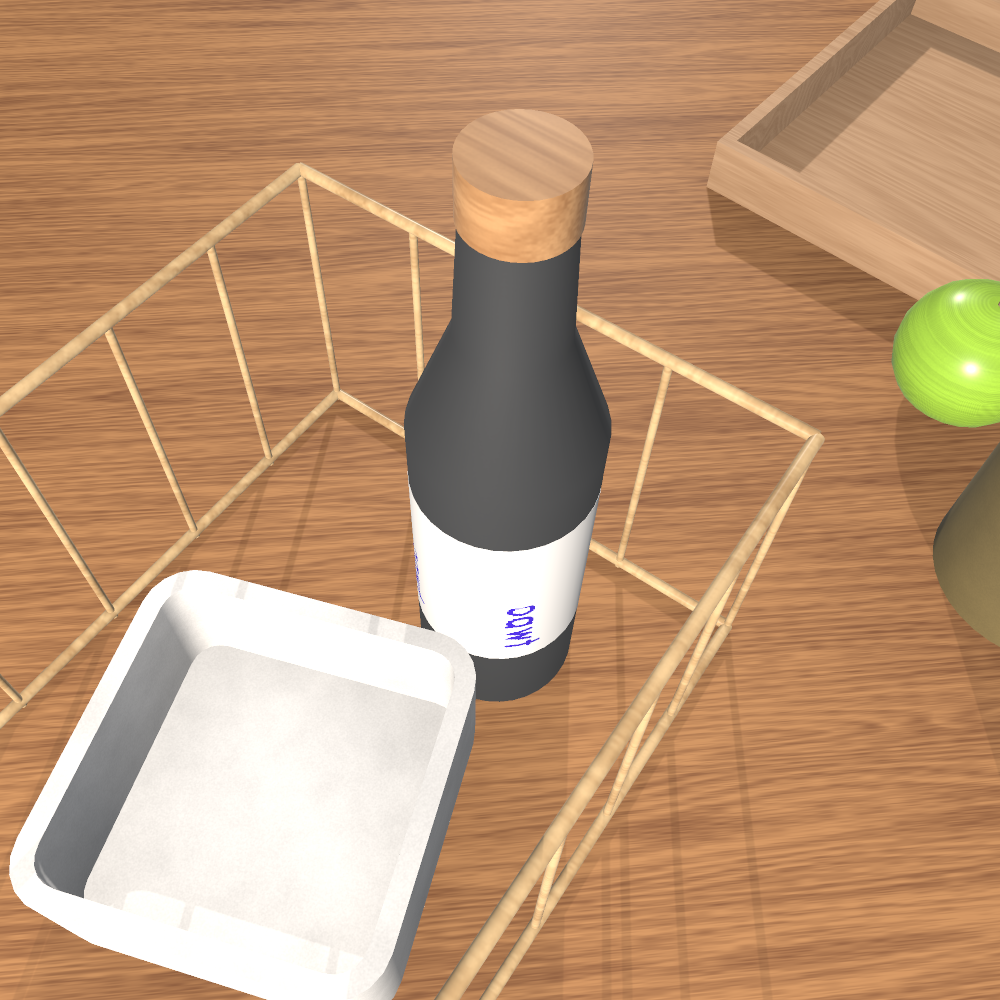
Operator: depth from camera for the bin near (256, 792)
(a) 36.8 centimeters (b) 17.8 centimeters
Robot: (a)
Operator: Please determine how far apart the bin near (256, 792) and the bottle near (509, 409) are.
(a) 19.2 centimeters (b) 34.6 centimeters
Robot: (a)
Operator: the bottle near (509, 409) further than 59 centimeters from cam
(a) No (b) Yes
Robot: (a)
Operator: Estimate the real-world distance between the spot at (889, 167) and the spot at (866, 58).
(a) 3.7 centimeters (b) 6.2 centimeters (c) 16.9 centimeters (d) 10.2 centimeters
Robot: (d)
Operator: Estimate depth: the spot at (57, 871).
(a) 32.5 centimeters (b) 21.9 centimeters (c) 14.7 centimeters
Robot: (a)
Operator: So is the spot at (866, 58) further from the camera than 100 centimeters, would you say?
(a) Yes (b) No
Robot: (b)
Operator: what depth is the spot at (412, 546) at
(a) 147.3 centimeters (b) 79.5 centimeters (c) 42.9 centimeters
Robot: (c)
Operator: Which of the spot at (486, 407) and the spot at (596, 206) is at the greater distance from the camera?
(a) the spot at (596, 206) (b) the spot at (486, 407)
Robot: (a)
